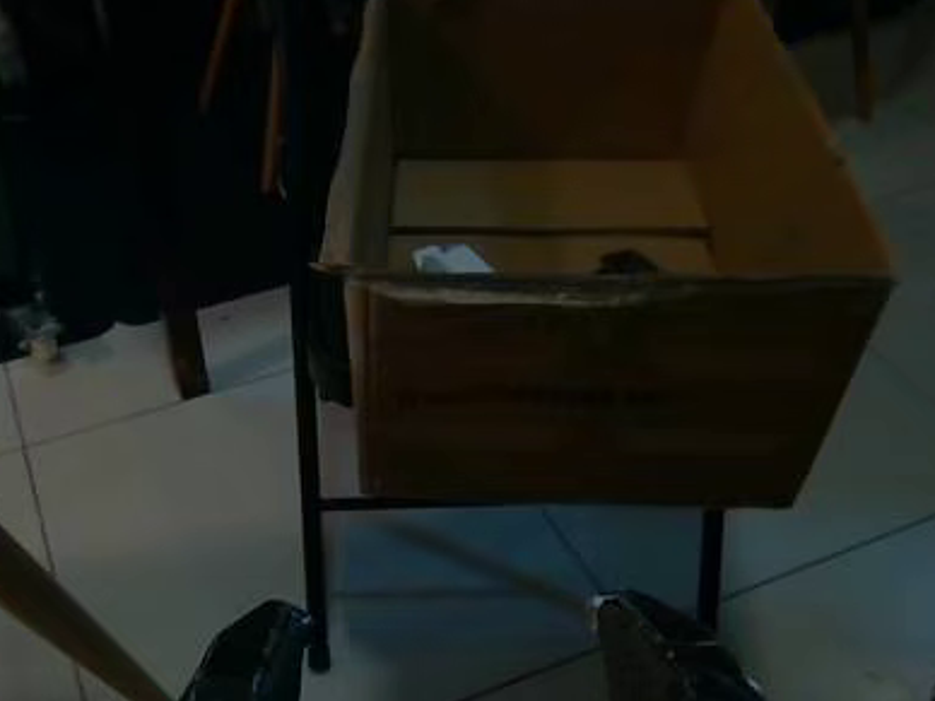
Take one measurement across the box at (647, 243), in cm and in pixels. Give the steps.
Physical size ≈ 31.2 cm
Endpoints: (324, 243), (883, 243)
Size in the image = 883 − 324 = 559 px
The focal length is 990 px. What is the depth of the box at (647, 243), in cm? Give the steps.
Depth = focal length × physical size / size in the image = 990 × 31.2 / 559 = 55.3 cm
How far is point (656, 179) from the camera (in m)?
0.894
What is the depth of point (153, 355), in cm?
133.5
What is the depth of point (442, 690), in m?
0.961
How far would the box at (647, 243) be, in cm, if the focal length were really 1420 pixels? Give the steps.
Depth = focal length × physical size / size in the image = 1420 × 31.2 / 559 = 79.3 cm
